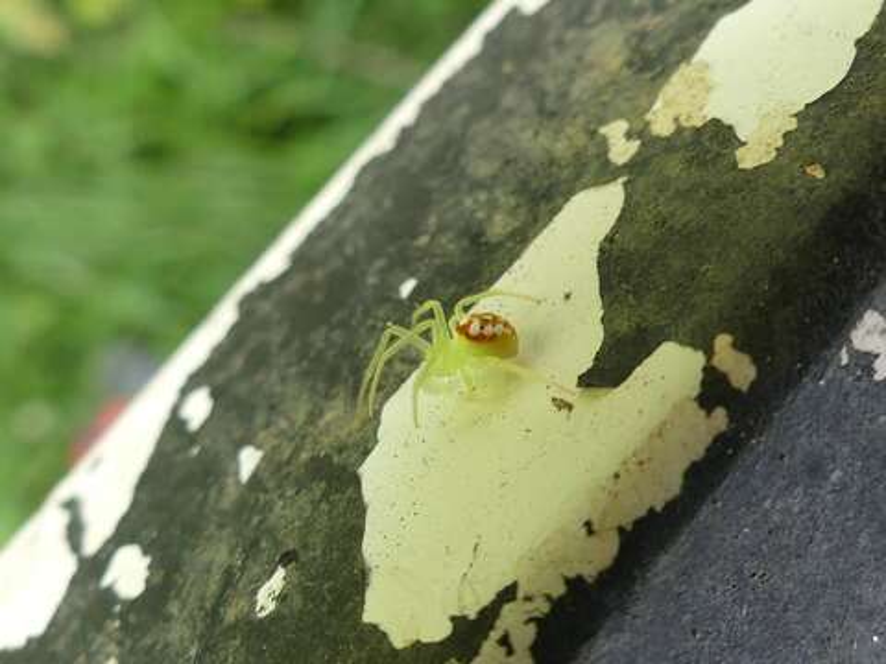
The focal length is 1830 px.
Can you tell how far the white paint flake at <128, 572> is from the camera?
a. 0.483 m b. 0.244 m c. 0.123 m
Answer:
c
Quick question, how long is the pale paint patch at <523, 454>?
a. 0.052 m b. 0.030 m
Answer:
b
